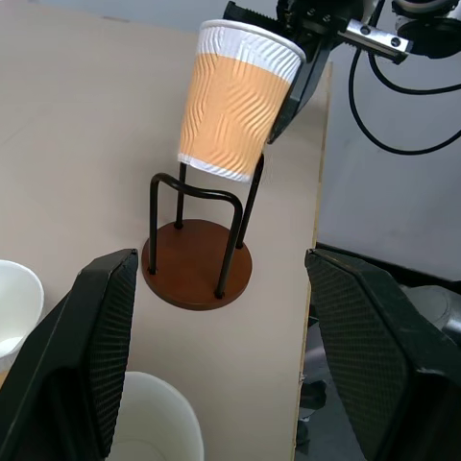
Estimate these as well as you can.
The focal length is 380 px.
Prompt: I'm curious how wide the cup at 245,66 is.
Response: Something like 6.0 cm.

